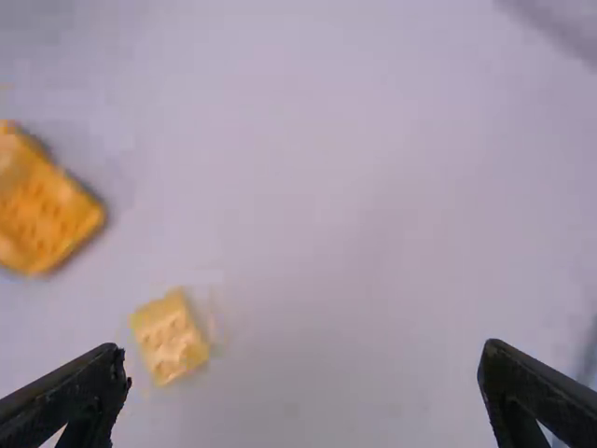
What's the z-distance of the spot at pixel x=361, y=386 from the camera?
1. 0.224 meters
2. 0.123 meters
1. 0.224 meters
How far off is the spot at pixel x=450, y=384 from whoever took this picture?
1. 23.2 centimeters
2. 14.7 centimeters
1. 23.2 centimeters
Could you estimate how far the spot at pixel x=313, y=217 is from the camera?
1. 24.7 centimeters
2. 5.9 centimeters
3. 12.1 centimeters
1. 24.7 centimeters
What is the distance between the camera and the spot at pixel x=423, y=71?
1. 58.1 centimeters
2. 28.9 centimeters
2. 28.9 centimeters
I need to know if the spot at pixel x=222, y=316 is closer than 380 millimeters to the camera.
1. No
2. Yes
2. Yes
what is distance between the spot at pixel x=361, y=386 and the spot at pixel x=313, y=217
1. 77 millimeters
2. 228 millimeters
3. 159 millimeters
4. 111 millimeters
4. 111 millimeters
